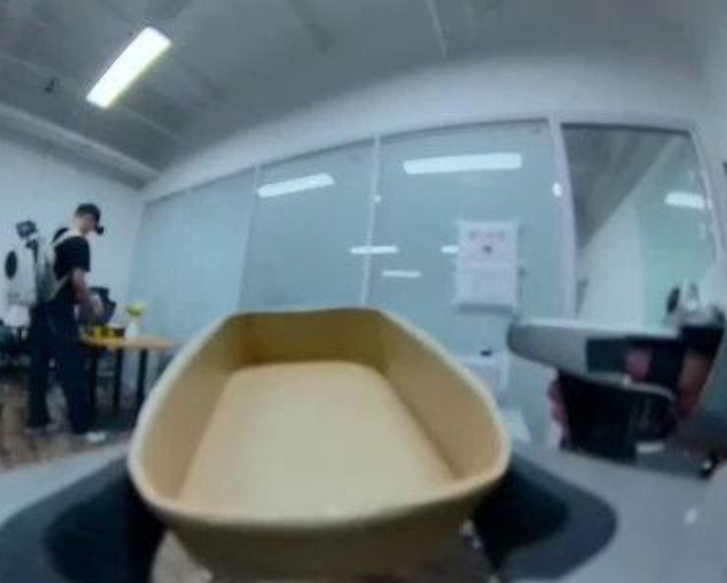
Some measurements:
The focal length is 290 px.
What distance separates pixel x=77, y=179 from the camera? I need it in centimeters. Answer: 229.6
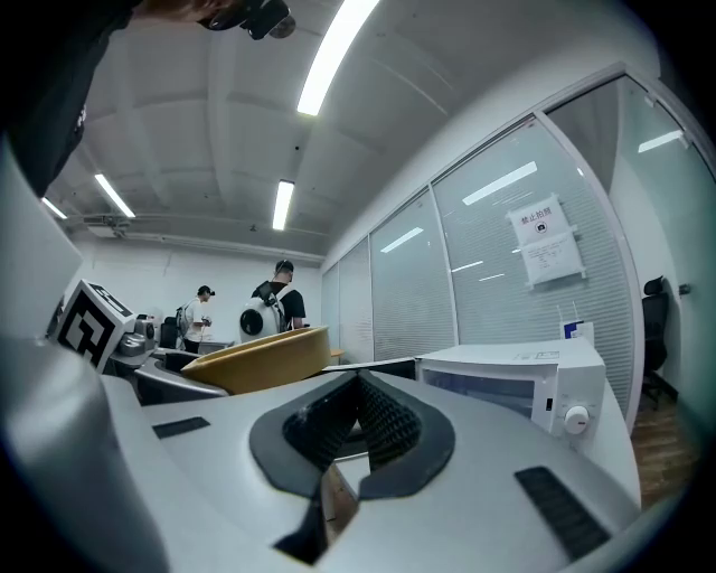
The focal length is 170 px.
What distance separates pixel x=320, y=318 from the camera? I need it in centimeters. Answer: 373.3
